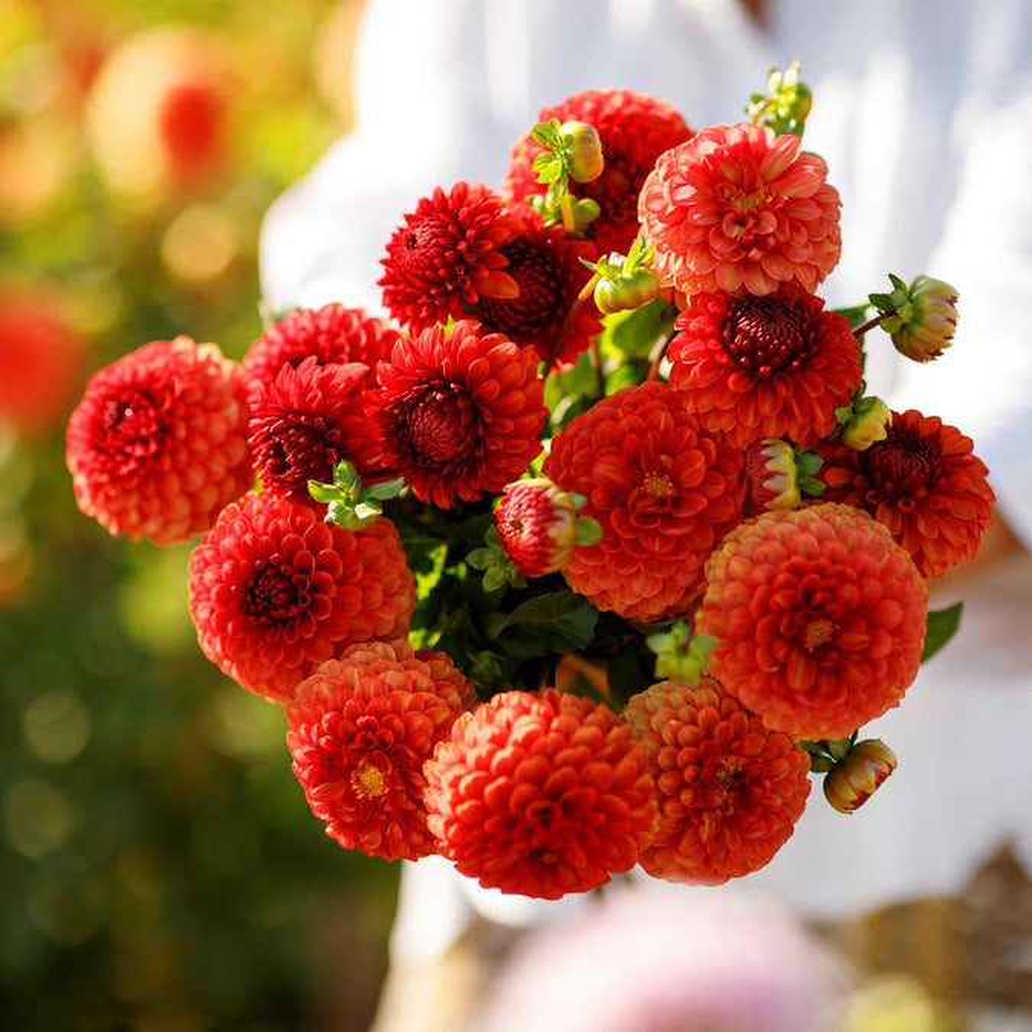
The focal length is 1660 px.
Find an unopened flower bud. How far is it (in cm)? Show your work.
Pixel: (537, 525)
Edges: (529, 479), (545, 574)
Span in pixels = √((545 − 529)² + (574 − 479)²) = 96 px
Actual span ≈ 3.1 cm
Distance from the camera = focal length × actual span ÷ span in pixels = 1660 × 3.1 ÷ 96 = 53.6 cm
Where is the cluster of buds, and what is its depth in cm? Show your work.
Pixel: (564, 167)
Edges: (566, 123), (567, 233)
Span in pixels = √((567 − 566)² + (233 − 123)²) = 110 px
Actual span ≈ 3.9 cm
Distance from the camera = focal length × actual span ÷ span in pixels = 1660 × 3.9 ÷ 110 = 58.9 cm
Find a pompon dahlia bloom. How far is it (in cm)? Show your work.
Pixel: (815, 618)
Edges: (766, 514), (861, 722)
Span in pixels = √((861 − 766)² + (722 − 514)²) = 229 px
Actual span ≈ 7.3 cm
Distance from the camera = focal length × actual span ÷ span in pixels = 1660 × 7.3 ÷ 229 = 52.9 cm
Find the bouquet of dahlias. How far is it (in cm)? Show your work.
Pixel: (603, 525)
Edges: (197, 609), (947, 425)
Span in pixels = √((947 − 197)² + (609 − 425)²) = 772 px
Actual span ≈ 26.3 cm
Distance from the camera = focal length × actual span ÷ span in pixels = 1660 × 26.3 ÷ 772 = 56.6 cm
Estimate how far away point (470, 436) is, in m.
0.56
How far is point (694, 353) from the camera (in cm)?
54.9
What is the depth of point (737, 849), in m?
0.56
